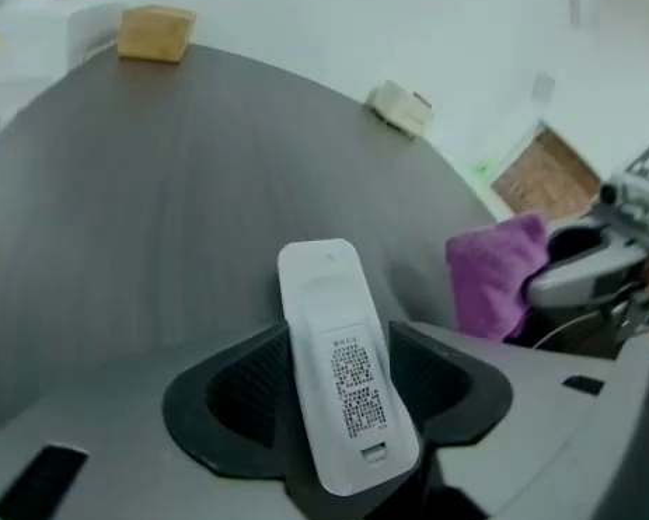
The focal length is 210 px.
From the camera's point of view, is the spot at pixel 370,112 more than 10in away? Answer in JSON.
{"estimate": true}
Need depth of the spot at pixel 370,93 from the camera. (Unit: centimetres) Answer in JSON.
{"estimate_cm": 61.8}
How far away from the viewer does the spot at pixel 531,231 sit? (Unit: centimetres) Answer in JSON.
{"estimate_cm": 10.8}
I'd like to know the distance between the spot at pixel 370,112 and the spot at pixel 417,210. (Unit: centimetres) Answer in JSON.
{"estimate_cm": 52.2}
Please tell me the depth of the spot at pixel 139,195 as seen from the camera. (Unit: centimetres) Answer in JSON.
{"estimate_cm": 11.2}
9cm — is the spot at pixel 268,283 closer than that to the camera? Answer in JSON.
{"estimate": false}
